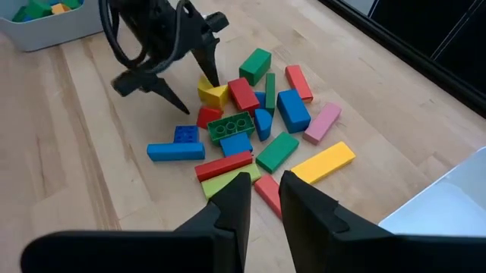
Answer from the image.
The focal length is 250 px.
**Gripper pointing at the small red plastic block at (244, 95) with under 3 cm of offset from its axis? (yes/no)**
Yes.

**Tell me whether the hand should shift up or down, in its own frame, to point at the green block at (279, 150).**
Down.

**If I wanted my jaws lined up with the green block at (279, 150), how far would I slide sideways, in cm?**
3.7 cm right.

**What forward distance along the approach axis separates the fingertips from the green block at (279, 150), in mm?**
218 mm.

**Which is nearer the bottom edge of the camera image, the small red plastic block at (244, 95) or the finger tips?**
The finger tips.

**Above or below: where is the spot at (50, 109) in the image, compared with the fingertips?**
Above.

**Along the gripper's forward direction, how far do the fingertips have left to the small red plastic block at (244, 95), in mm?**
279 mm.

